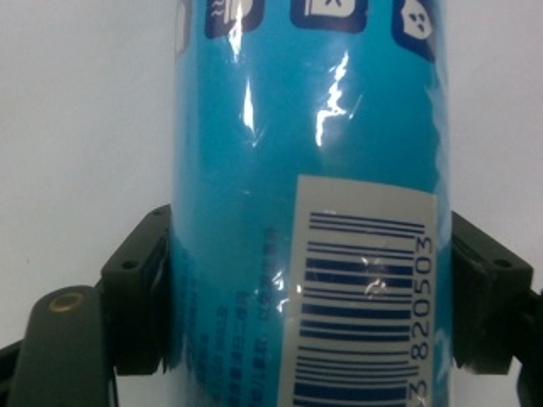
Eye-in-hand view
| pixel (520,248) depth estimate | 12.4cm |
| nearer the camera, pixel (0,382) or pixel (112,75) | pixel (0,382) |
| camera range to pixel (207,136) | 6.1cm |
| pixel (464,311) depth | 7.4cm |
